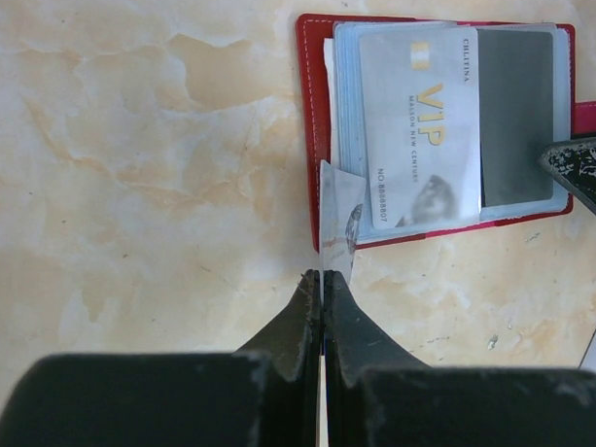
Question: Estimate how far from the lens the spot at (377, 263) is.
A) 12.9 centimeters
B) 20.3 centimeters
C) 31.9 centimeters
D) 8.2 centimeters
Answer: B) 20.3 centimeters

Question: Estimate how far from the lens the spot at (185, 272) is.
A) 17.7 centimeters
B) 30.2 centimeters
Answer: A) 17.7 centimeters

Question: Estimate how far from the lens the spot at (508, 271) is.
A) 45.8 centimeters
B) 11.5 centimeters
C) 22.9 centimeters
D) 5.7 centimeters
Answer: C) 22.9 centimeters

Question: Estimate how far from the lens the spot at (79, 27) is.
A) 40.5 centimeters
B) 15.7 centimeters
C) 65.1 centimeters
D) 25.2 centimeters
Answer: B) 15.7 centimeters

Question: Estimate how far from the lens the spot at (99, 17) is.
A) 15.9 centimeters
B) 8.8 centimeters
Answer: A) 15.9 centimeters

